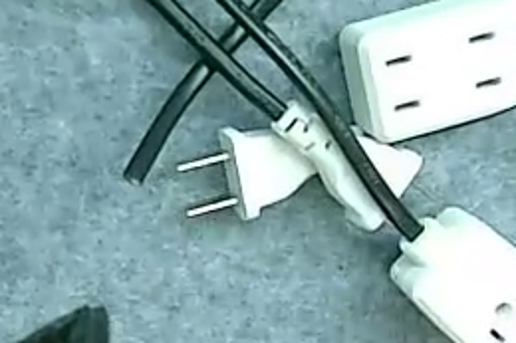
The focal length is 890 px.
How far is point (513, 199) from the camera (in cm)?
25.7
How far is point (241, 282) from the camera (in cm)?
25.3
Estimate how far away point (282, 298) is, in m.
0.256
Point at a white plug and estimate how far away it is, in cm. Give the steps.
Pixel: (439, 64)
Endpoints: (441, 1), (473, 120)
Size in pixels = sqrt((473 - 441)**2 + (120 - 1)**2) = 123 px
Physical size ~ 3.1 cm
Depth = focal length * physical size / size in pixels = 890 * 3.1 / 123 = 22.4 cm
